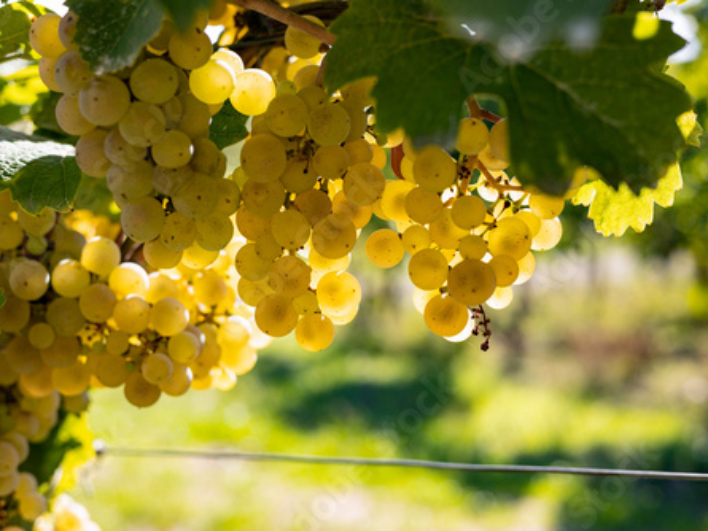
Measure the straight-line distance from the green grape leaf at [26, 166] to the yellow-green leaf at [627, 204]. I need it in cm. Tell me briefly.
It comes to 20.6 centimetres.

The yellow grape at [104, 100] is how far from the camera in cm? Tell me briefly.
33.7 centimetres from the camera.

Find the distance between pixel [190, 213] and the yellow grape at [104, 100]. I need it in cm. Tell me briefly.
Around 4.4 centimetres, point to point.

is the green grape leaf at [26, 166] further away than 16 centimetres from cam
Yes.

